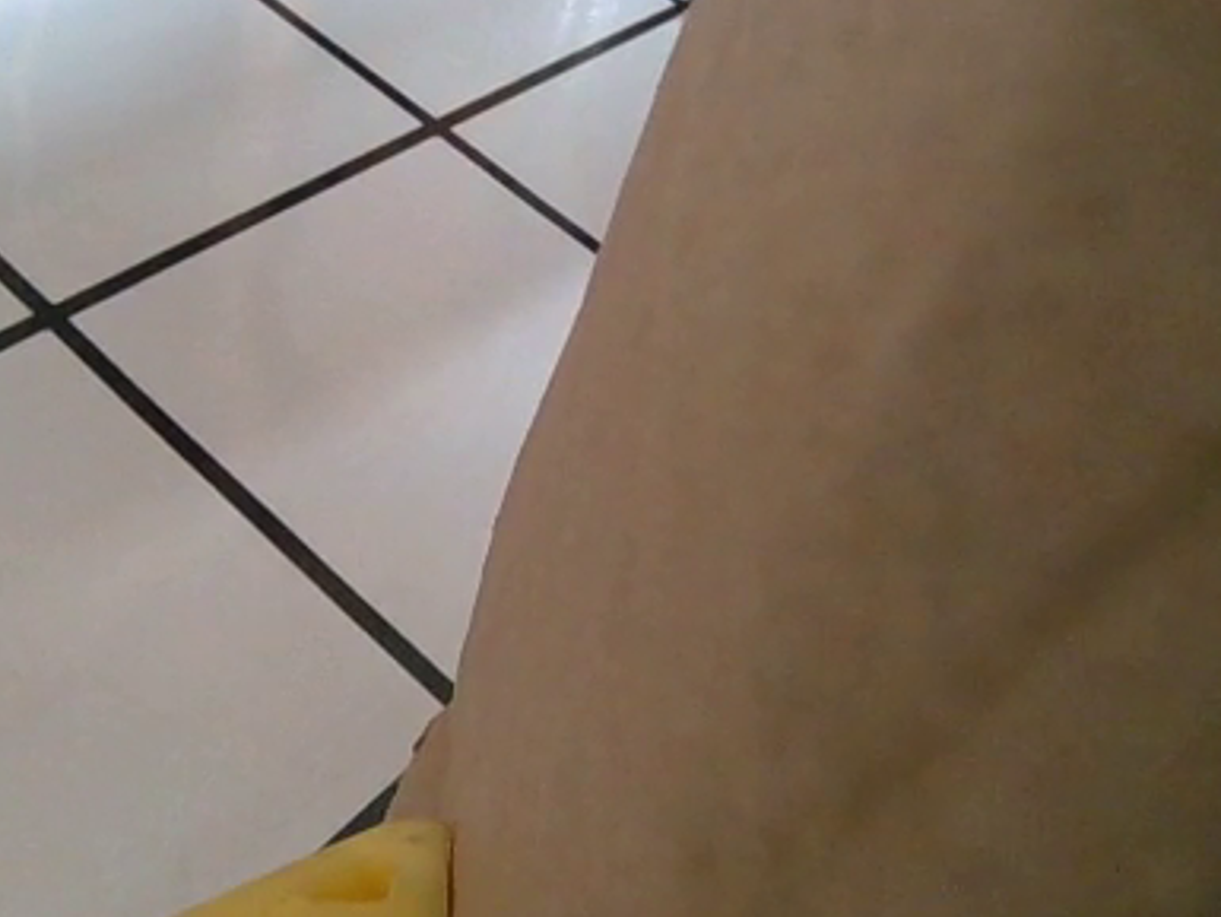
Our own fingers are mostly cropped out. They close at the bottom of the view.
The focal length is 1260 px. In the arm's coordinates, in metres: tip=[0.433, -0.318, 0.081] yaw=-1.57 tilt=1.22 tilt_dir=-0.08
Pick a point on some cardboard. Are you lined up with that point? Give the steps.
Cardboard: at (962, 658)
Spot straight below the gripper: (456, 892)
Error right in the picture ≈ 0.006 m
Error up in the picture ≈ -0.014 m (measured parallel to the ground, though from here the point appears above the landing spot)
Picture right, in the arm's axes = (cos(yaw), sin(yaw)) = (cos(-1.57), sin(-1.57)) = (0.001, -1.000)
Picture up, in the arm's axes = (-sin(yaw), cos(yaw)) = (1.000, 0.001)
Move = error right × picture right + error up × picture up = 0.006 × (0.001, -1.000) + (-0.014) × (1.000, 0.001) = (-0.014, -0.006) m
Target = tip + move = (0.433, -0.318) + (-0.014, -0.006) = (0.419, -0.324) m
Distance to move = √((-0.014)² + (-0.006)²) = 0.015 m
Lined up (within 0.02 m)? 0.015 < 0.02, so yes
